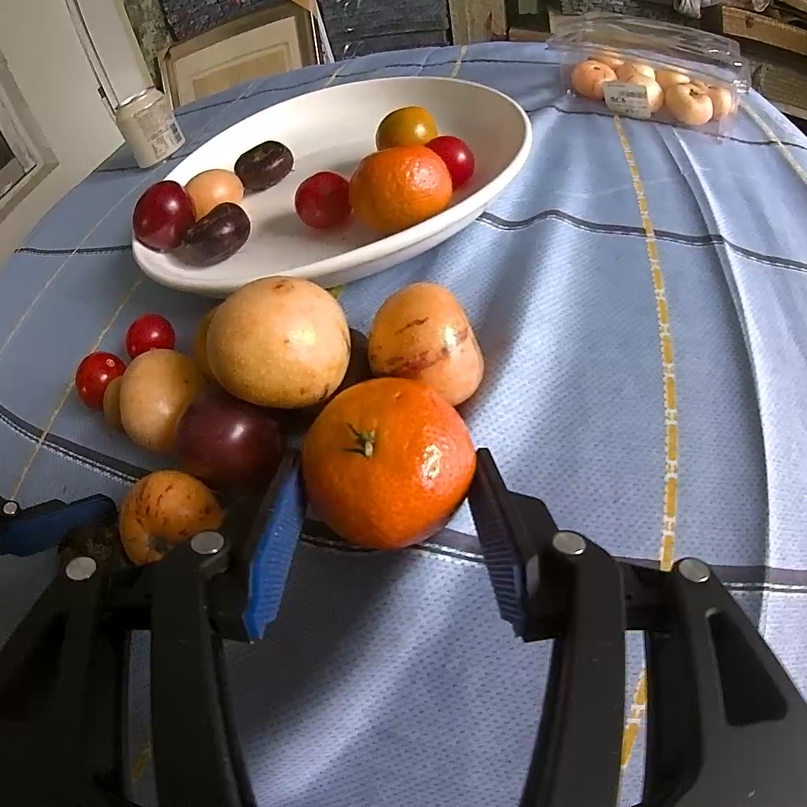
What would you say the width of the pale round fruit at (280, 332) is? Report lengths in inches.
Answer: It measures about 1.8 inches.
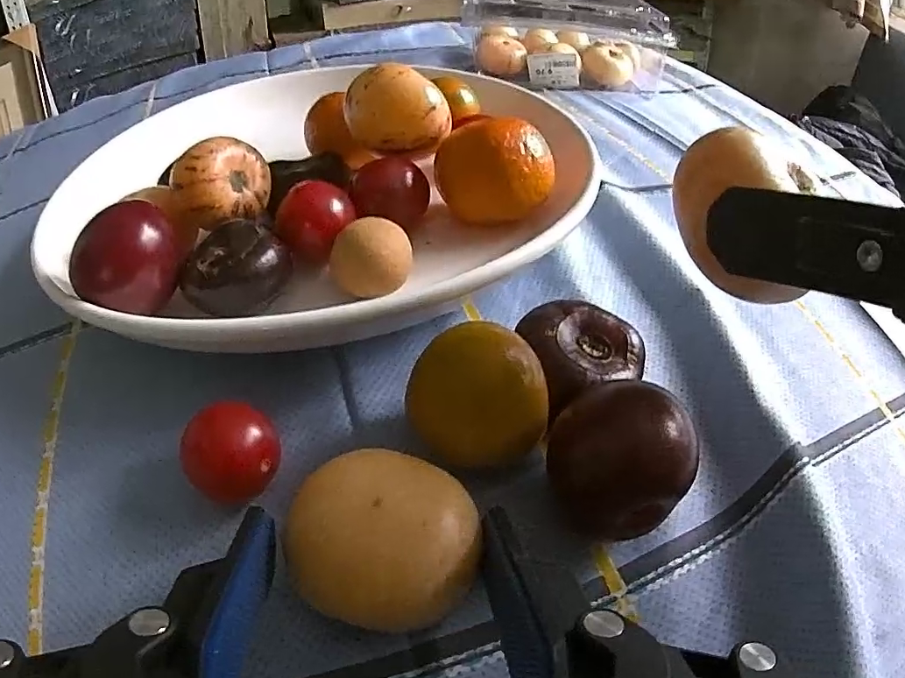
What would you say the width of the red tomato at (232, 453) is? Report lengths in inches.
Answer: It measures about 1.1 inches.
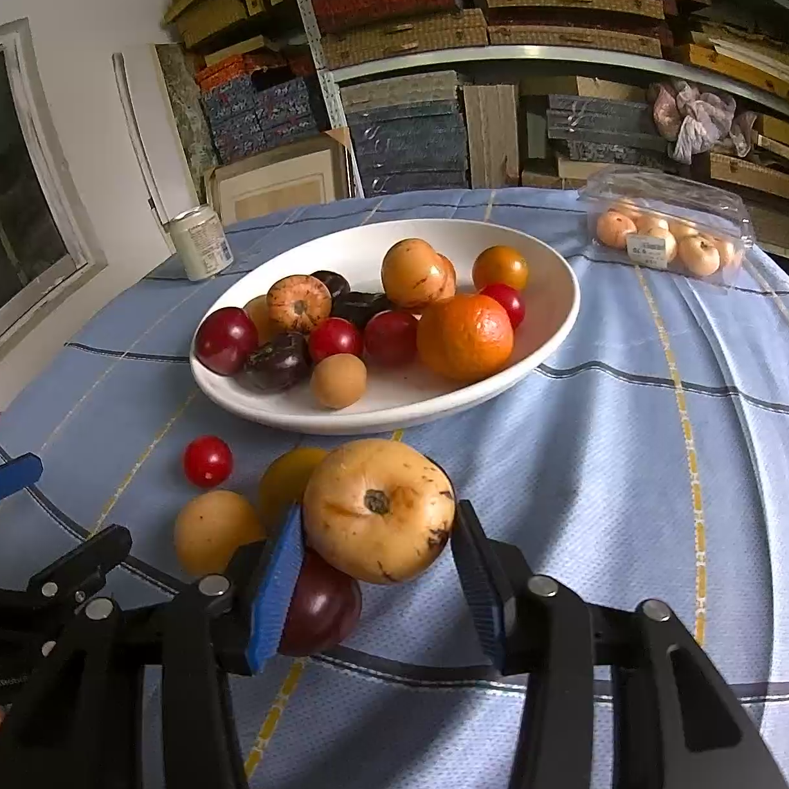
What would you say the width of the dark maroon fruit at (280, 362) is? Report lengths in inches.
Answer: It measures about 1.6 inches.
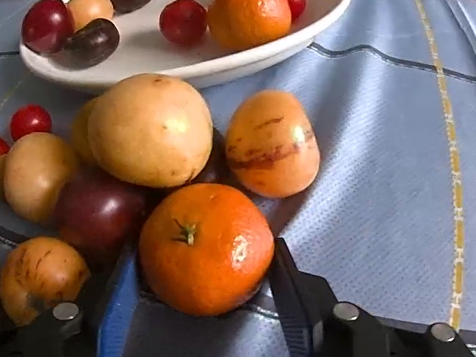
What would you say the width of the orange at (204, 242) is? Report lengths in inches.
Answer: It measures about 1.7 inches.
